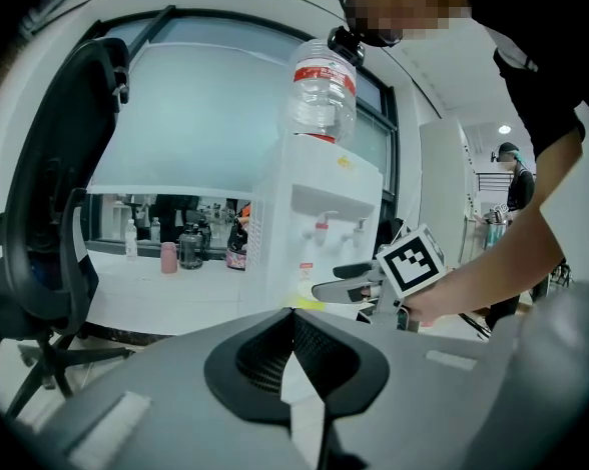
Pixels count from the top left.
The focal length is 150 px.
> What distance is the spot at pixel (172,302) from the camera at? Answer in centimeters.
39.7
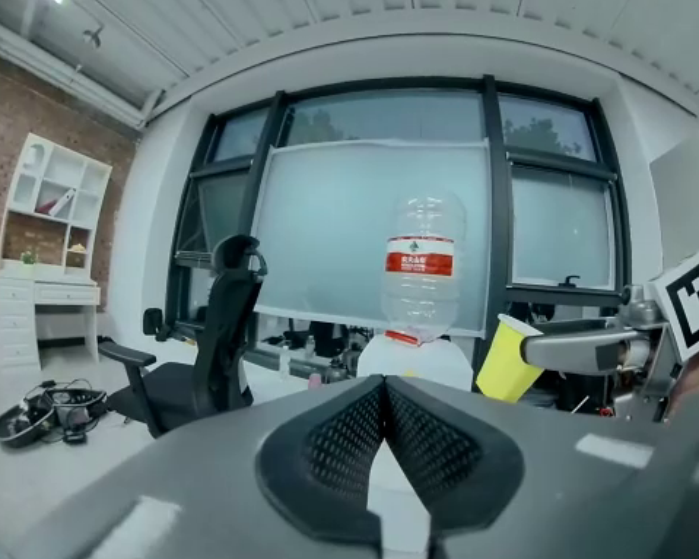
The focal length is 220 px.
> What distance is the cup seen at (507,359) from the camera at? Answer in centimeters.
17.1
